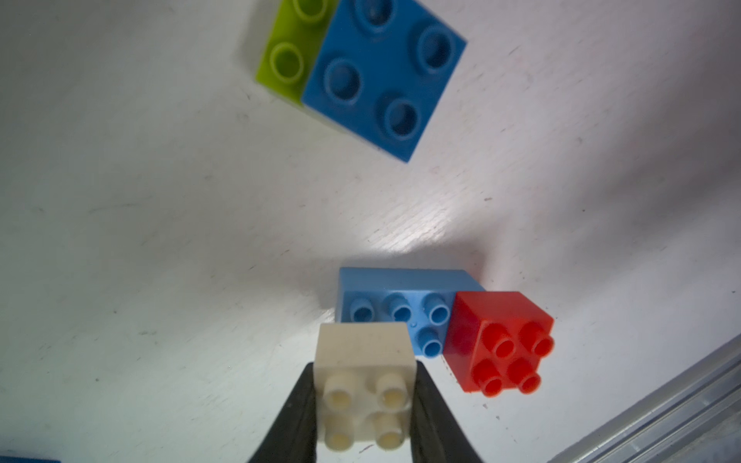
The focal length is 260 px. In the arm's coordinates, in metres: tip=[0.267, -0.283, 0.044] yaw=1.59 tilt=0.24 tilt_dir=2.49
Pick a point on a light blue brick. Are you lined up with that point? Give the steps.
Light blue brick: pixel (401, 305)
Spot straight below the gripper: (367, 375)
Offset right in the image ≈ 0.016 m
Offset up in the image ≈ 0.018 m
Image right, in the arm's axes = (cos(yaw), sin(yaw)) = (cos(1.59), sin(1.59)) = (-0.019, 1.000)
Image up, in the arm's axes = (-sin(yaw), cos(yaw)) = (-1.000, -0.019)
Move = offset right * image right + offset up * image up = 0.016 * (-0.019, 1.000) + 0.018 * (-1.000, -0.019) = (-0.018, 0.016) m
Goal = tip + move = (0.267, -0.283) + (-0.018, 0.016) = (0.249, -0.267) m
Length of the move = sqrt((-0.018)^2 + 0.016^2) = 0.024 m
Lined up (within 0.02 m)? 0.024 >= 0.02, so no
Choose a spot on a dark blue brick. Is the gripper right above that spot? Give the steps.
Dark blue brick: pixel (380, 76)
Spot straight below the gripper: (367, 375)
Offset right in the image ≈ 0.003 m
Offset up in the image ≈ 0.091 m
Image right, in the arm's axes = (cos(yaw), sin(yaw)) = (cos(1.59), sin(1.59)) = (-0.019, 1.000)
Image up, in the arm's axes = (-sin(yaw), cos(yaw)) = (-1.000, -0.019)
Move = offset right * image right + offset up * image up = 0.003 * (-0.019, 1.000) + 0.091 * (-1.000, -0.019) = (-0.091, 0.001) m
Goal = tip + move = (0.267, -0.283) + (-0.091, 0.001) = (0.176, -0.282) m
Length of the move = sqrt((-0.091)^2 + 0.001^2) = 0.091 m
Lined up (within 0.02 m)? 0.091 >= 0.02, so no
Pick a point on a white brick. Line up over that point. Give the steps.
White brick: pixel (362, 352)
Spot straight below the gripper: (367, 375)
Offset right in the image ≈ -0.003 m
Offset up in the image ≈ 0.017 m
Image right, in the arm's axes = (cos(yaw), sin(yaw)) = (cos(1.59), sin(1.59)) = (-0.019, 1.000)
Image up, in the arm's axes = (-sin(yaw), cos(yaw)) = (-1.000, -0.019)
Move = offset right * image right + offset up * image up = -0.003 * (-0.019, 1.000) + 0.017 * (-1.000, -0.019) = (-0.017, -0.003) m
Goal = tip + move = (0.267, -0.283) + (-0.017, -0.003) = (0.250, -0.286) m
Length of the move = sqrt((-0.017)^2 + (-0.003)^2) = 0.017 m
Lined up before the move (within 0.02 m)? 0.017 < 0.02, so yes
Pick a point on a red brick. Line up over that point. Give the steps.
Red brick: pixel (501, 345)
Spot straight below the gripper: (367, 375)
Offset right in the image ≈ 0.055 m
Offset up in the image ≈ 0.003 m
Image right, in the arm's axes = (cos(yaw), sin(yaw)) = (cos(1.59), sin(1.59)) = (-0.019, 1.000)
Image up, in the arm's axes = (-sin(yaw), cos(yaw)) = (-1.000, -0.019)
Move = offset right * image right + offset up * image up = 0.055 * (-0.019, 1.000) + 0.003 * (-1.000, -0.019) = (-0.004, 0.055) m
Goal = tip + move = (0.267, -0.283) + (-0.004, 0.055) = (0.263, -0.228) m
Length of the move = sqrt((-0.004)^2 + 0.055^2) = 0.055 m
Lined up before the move (within 0.02 m)? 0.055 >= 0.02, so no
